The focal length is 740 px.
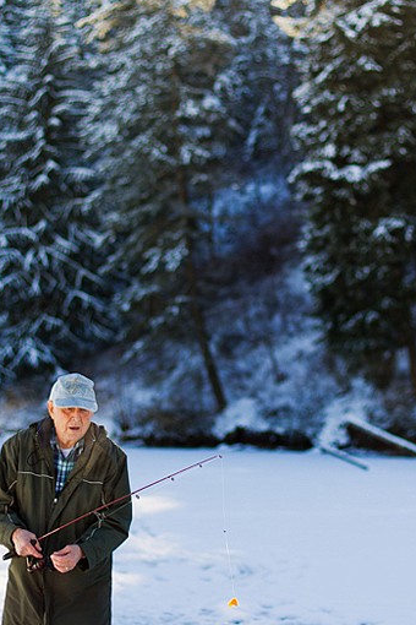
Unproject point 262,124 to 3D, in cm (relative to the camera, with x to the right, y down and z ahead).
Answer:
(270, -930, 3612)

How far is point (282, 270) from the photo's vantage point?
27131 mm

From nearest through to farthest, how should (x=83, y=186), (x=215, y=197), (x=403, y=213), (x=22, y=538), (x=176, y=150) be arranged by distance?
(x=22, y=538)
(x=403, y=213)
(x=176, y=150)
(x=83, y=186)
(x=215, y=197)

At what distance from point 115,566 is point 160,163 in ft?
48.3

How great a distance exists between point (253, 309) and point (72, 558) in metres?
22.7

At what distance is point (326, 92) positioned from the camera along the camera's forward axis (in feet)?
60.7

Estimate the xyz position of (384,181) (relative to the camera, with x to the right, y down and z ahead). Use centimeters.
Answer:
(434, -320, 1788)

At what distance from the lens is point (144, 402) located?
2360 cm

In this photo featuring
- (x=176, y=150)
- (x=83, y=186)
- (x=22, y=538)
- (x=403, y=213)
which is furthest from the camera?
(x=83, y=186)

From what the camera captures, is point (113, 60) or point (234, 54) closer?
point (113, 60)

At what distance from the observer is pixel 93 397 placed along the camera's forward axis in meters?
3.73

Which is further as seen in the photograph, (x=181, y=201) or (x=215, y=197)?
(x=215, y=197)

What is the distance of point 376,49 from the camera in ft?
59.6

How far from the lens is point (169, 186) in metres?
21.6

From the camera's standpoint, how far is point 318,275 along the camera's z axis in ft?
63.3

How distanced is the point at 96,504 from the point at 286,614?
3.79 m

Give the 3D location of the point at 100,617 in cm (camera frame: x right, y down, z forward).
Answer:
(-53, 151, 371)

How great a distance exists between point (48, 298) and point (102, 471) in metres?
22.0

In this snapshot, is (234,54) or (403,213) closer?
(403,213)

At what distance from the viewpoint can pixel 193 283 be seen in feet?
71.5

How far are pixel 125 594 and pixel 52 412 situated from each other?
14.3ft

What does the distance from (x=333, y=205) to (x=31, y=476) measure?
16.0 m

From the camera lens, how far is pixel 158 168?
21.4 metres
